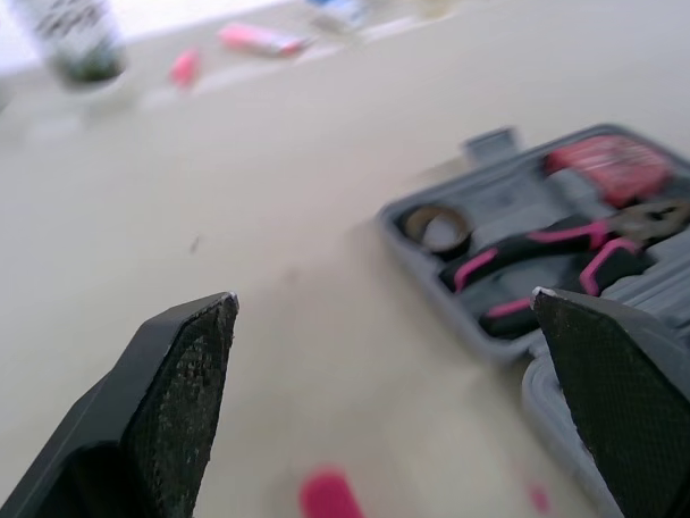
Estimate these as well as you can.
Estimate the depth separation of point column 654, row 245 relative to point column 131, row 358. Answer in a sentence. Answer: My estimate is 16.2 centimeters.
Give the depth of point column 650, row 222 relative to the camera. Tell me briefly. Answer: Roughly 24.2 centimeters from the viewpoint.
For this image, determine the depth of point column 642, row 356. Tell me briefly. Answer: About 6.7 centimeters.
What's the camera depth reading for point column 537, row 172? Tell me briefly. Answer: 28.8 centimeters.
Need to know the nearer one: point column 348, row 289 or point column 606, row 356. Answer in a sentence. Answer: Point column 606, row 356 sits closer.
How far apart are point column 654, row 245 and point column 348, row 289 in real space, point to point? Tell me briefly. Answer: roughly 16.1 centimeters
Point column 537, row 172 from point column 650, row 222, distance? Answer in a sentence. Answer: I get 7.2 centimeters.
